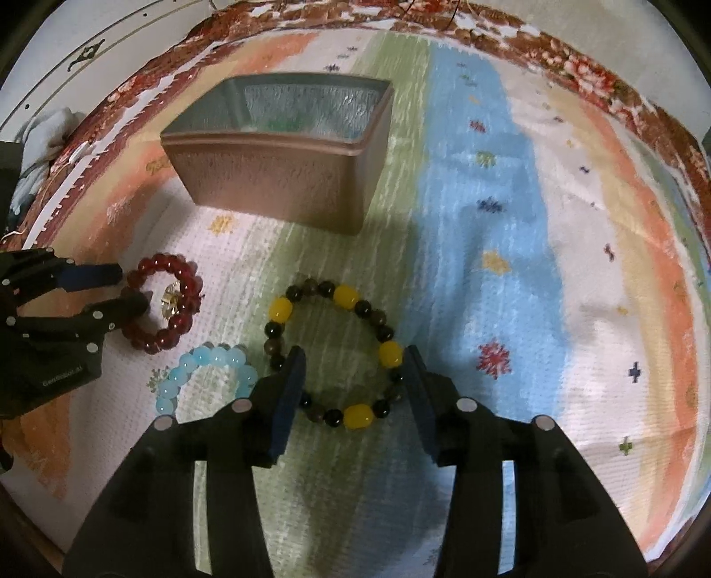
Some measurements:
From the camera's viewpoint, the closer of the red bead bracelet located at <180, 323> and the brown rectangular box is the brown rectangular box.
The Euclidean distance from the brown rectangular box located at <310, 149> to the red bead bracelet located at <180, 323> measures 5in.
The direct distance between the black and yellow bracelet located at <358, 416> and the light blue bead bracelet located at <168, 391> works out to 4in.
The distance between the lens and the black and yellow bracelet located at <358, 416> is 5in.
